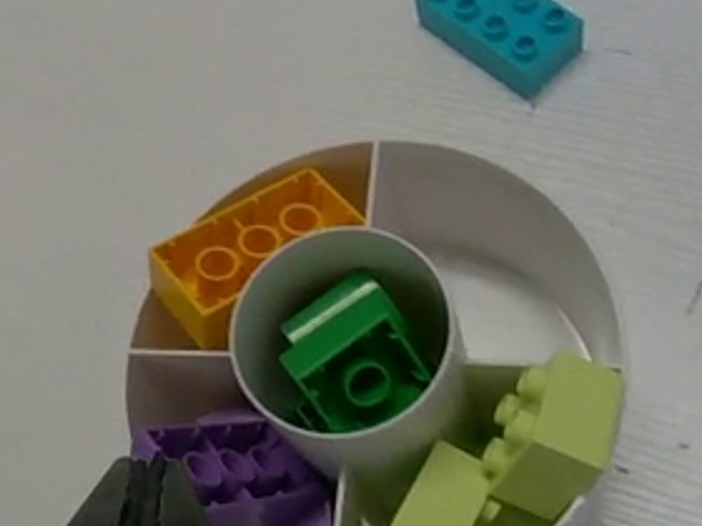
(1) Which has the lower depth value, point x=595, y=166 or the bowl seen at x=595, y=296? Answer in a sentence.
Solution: In the depth comparison of point x=595, y=166 and the bowl seen at x=595, y=296, the closer one is the bowl seen at x=595, y=296.
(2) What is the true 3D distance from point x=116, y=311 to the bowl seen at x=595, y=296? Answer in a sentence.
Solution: Between point x=116, y=311 and the bowl seen at x=595, y=296, the distance is 20.9 centimetres.
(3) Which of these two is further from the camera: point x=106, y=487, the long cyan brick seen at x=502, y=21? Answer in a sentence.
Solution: For point x=106, y=487 versus the long cyan brick seen at x=502, y=21, the deeper object is the long cyan brick seen at x=502, y=21.
